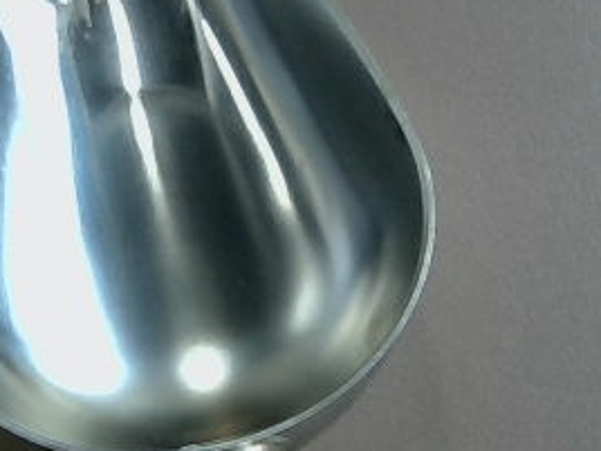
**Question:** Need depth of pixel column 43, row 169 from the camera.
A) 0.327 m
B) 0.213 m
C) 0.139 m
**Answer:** B) 0.213 m

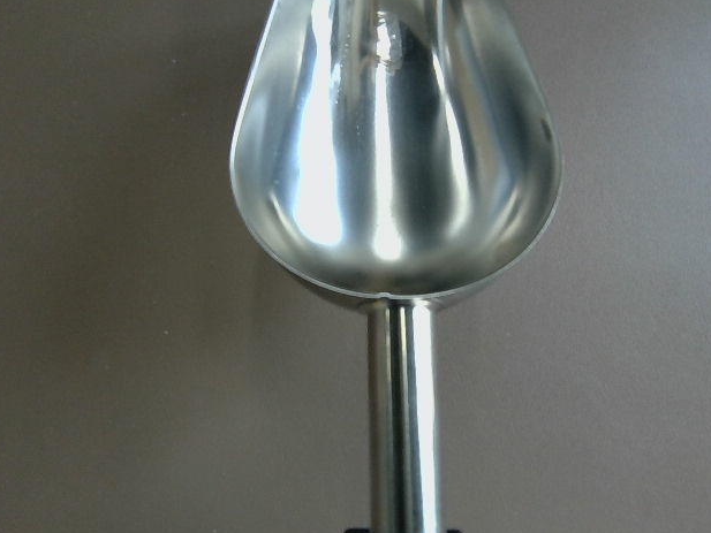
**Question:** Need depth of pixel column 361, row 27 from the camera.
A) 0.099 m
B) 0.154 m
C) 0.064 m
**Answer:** B) 0.154 m

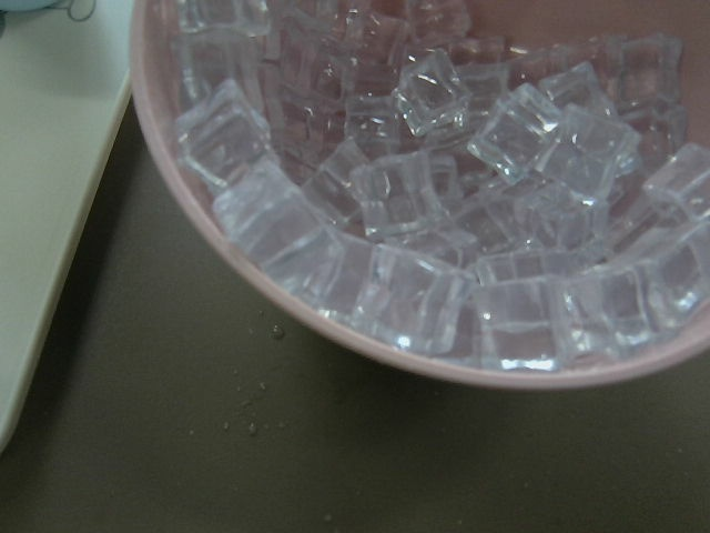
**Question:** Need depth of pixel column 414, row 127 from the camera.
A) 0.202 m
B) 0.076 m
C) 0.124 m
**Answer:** A) 0.202 m

